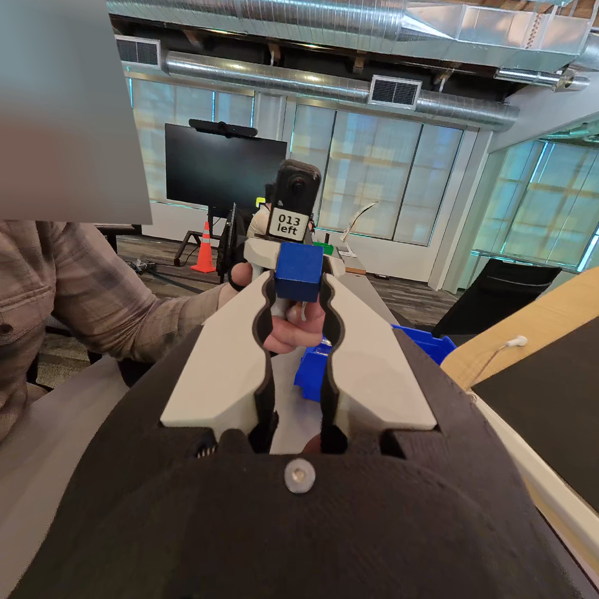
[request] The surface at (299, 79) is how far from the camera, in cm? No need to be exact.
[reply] About 374 centimetres.
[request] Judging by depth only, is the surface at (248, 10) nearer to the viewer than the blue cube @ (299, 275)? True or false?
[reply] false
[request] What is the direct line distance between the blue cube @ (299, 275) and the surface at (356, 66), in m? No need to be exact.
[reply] The distance is about 5.01 metres.
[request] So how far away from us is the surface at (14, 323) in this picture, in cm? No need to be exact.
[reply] Close to 28 centimetres.
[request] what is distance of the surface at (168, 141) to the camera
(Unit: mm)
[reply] About 3444 millimetres from the camera.
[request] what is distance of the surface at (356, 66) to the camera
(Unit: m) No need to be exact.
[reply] The depth is 3.74 metres.
